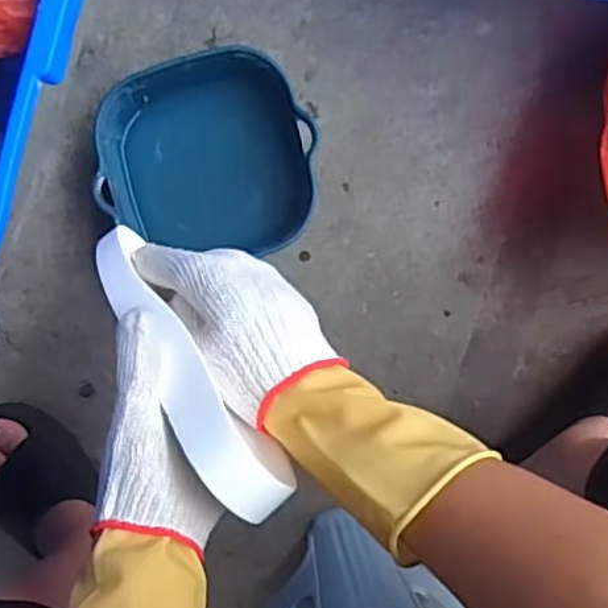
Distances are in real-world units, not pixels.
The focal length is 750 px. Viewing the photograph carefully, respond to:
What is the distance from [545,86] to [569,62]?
0.091ft

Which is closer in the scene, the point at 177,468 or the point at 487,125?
the point at 177,468

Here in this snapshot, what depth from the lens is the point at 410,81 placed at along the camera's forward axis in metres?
0.778

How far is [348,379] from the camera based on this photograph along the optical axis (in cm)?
45.1

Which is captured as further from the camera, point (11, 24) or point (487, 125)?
point (487, 125)

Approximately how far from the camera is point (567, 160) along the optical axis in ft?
2.592

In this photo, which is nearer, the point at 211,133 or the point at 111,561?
the point at 111,561

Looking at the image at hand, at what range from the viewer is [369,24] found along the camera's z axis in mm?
776

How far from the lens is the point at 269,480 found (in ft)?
1.402

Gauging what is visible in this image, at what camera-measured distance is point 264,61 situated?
0.704 m

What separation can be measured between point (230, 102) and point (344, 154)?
0.417 ft

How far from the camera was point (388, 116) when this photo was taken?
777mm

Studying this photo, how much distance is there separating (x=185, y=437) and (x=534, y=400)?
1.552 feet

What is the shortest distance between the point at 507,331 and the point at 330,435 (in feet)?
1.328

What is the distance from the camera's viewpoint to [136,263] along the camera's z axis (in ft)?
1.776

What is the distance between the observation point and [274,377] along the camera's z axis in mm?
452

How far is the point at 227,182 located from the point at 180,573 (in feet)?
1.457

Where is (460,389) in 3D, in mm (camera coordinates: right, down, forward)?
(154, 92, 783)

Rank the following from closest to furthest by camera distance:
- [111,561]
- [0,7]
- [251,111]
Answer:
[111,561]
[0,7]
[251,111]

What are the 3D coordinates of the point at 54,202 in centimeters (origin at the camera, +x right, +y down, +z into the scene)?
(-25.9, -10.2, 75.7)

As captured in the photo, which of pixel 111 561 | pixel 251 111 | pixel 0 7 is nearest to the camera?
pixel 111 561

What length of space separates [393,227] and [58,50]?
374 mm

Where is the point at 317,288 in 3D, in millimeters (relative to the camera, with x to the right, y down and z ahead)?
(9, -12, 774)
